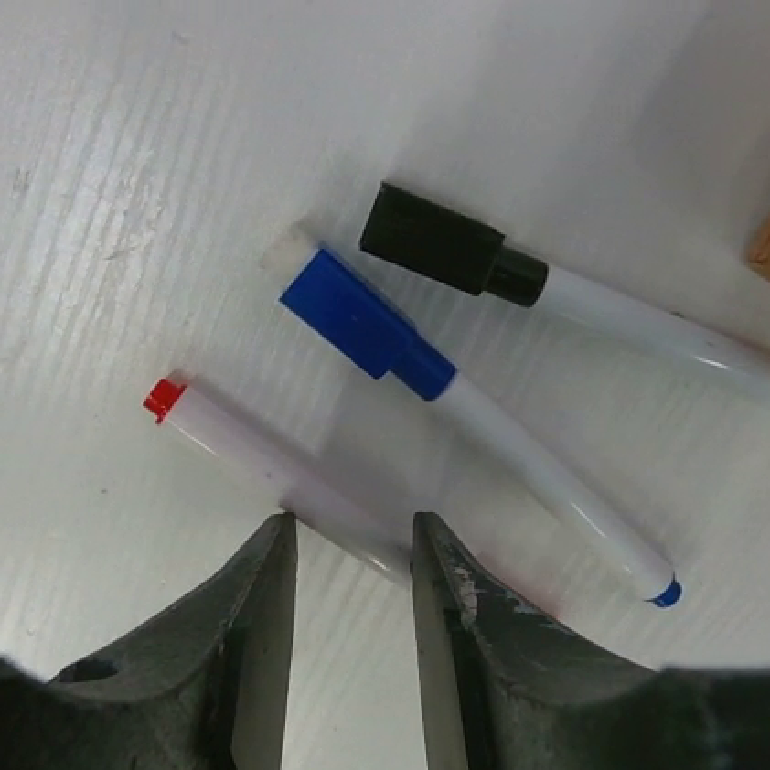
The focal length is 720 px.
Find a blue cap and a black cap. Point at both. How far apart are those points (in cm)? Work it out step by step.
Blue cap: pixel (337, 302), depth: about 12.5 cm
Black cap: pixel (414, 233), depth: about 12.1 cm
Difference in the image plane: about 1.7 cm
Depth difference = 12.5 - 12.1 = 0.4 cm
Distance = sqrt(difference in the image plane^2 + depth difference^2) = sqrt(1.7^2 + 0.4^2) = 1.7 cm
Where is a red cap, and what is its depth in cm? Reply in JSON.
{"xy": [161, 397], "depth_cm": 14.2}
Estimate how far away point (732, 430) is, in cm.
14.7
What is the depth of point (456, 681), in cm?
7.8
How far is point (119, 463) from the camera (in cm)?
14.8
